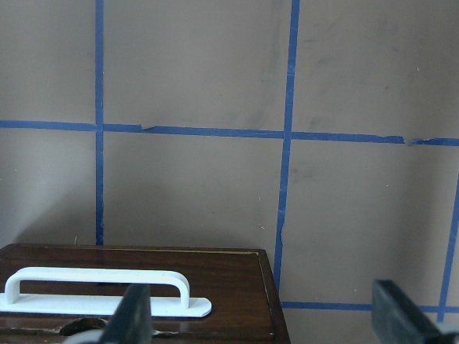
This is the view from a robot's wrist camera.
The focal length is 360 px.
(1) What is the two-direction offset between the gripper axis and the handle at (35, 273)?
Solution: 7.5 in to the left, then 2.6 in down
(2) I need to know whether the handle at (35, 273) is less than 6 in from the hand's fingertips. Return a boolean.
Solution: False
